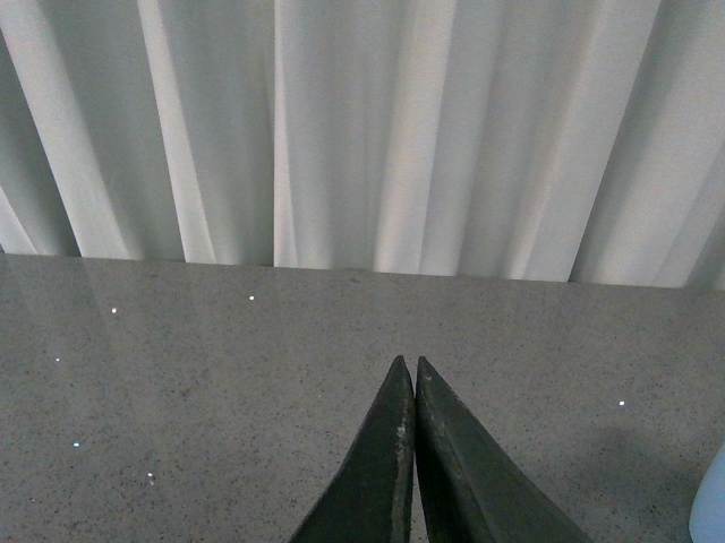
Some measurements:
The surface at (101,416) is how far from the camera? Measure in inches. 16.7 inches.
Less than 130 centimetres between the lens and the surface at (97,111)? Yes.
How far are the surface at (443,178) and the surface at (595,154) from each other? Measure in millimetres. 186 millimetres.
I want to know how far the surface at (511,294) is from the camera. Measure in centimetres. 63.6 centimetres.
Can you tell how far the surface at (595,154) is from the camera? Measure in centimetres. 55.3 centimetres.
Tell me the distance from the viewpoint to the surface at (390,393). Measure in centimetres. 8.5 centimetres.
